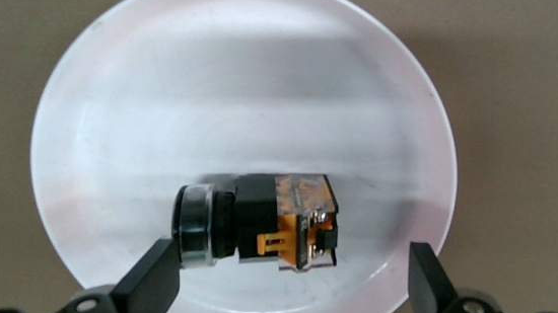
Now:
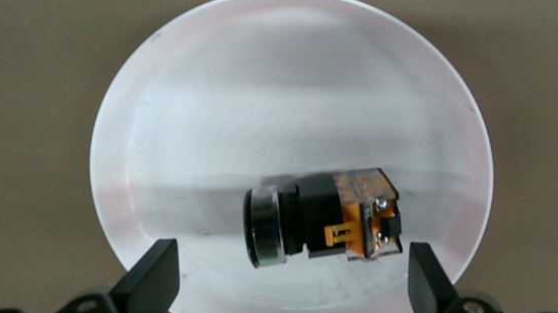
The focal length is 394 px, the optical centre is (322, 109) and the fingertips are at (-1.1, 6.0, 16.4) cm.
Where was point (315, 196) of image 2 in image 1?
[251, 200]
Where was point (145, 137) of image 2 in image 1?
[94, 134]
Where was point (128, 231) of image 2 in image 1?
[77, 234]
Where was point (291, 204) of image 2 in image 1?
[226, 207]
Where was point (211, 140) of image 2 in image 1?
[164, 136]
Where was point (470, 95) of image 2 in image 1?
[438, 99]
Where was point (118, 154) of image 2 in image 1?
[64, 153]
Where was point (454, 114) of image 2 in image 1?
[417, 115]
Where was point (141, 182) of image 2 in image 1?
[91, 183]
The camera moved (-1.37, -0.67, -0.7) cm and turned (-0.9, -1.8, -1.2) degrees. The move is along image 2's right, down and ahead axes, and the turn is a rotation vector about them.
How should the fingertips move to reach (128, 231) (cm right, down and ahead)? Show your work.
Match in image 1: (77, 234)
Lens distortion: small
Without the rotation = (77, 234) rotated by (0.9, 1.8, 1.2) degrees = (93, 220)
Shift in x = 93 - 128 = -35 px
Pixels from centre = 93 - 322 = -229 px
Depth = (focal length · move right - pixels from centre · move ahead) / shift = (394 · (-1.37) - (-229) · (-0.7)) / (-35) = (-539.78 - 160.3) / (-35) = -700.08 / (-35) = 20.0 cm
Right of the camera ≈ -10.0 cm
Down from the camera ≈ 6.3 cm
Offset = (right, down, depth) - fingertips = (-10.0, 6.3, 20.0) - (-1.1, 6.0, 16.4) = (-8.9, 0.3, 3.6) cm
Between the fingers? no
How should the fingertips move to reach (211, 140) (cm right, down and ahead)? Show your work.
Match in image 1: (164, 136)
Lens distortion: small
Without the rotation = (164, 136) rotated by (0.9, 1.8, 1.2) degrees = (178, 126)
Shift in x = 178 - 211 = -33 px
Pixels from centre = 178 - 322 = -144 px
Depth = (focal length · move right - pixels from centre · move ahead) / shift = (394 · (-1.37) - (-144) · (-0.7)) / (-33) = (-539.78 - 100.8) / (-33) = -640.58 / (-33) = 19.4 cm
Right of the camera = (x - centre x) · depth / focal length = (211 - 322) · 19.4 / 394 = -5.5 cm
Down from the camera = (y - centre y) · depth / focal length = (140 - 109) · 19.4 / 394 = 1.5 cm
Offset = (right, down, depth) - fingertips = (-5.5, 1.5, 19.4) - (-1.1, 6.0, 16.4) = (-4.4, -4.5, 3.0) cm
Between the fingers? no
